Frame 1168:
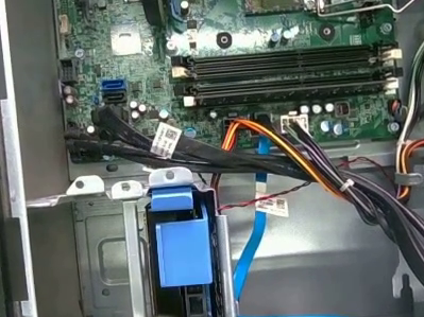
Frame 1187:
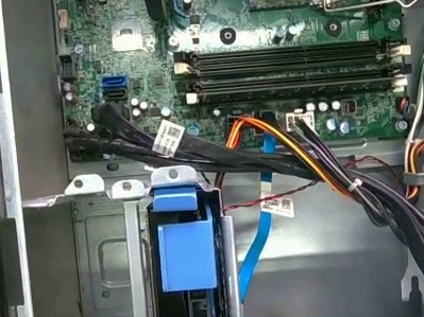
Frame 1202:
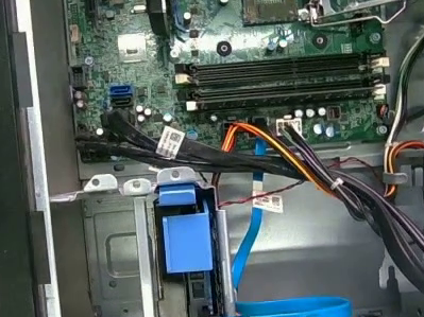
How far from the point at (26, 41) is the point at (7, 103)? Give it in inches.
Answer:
1.1
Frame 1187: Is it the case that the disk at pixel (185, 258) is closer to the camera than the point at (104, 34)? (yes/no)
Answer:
yes
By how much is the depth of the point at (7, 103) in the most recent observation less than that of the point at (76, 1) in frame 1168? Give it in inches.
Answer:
5.3
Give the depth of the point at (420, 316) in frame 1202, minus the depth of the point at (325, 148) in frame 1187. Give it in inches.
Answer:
2.3
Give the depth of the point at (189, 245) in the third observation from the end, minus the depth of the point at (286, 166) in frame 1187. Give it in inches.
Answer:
-3.4
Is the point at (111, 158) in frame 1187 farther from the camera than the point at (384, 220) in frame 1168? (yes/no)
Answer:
yes
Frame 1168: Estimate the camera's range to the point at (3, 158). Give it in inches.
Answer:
6.0
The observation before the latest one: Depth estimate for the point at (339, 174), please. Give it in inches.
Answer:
9.9
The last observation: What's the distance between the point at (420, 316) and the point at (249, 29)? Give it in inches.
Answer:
10.1
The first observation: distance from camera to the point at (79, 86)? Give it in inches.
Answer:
12.0
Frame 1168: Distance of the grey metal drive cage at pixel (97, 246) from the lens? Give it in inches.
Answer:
12.4
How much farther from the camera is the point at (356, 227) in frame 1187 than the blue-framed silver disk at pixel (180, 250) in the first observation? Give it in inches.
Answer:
6.3
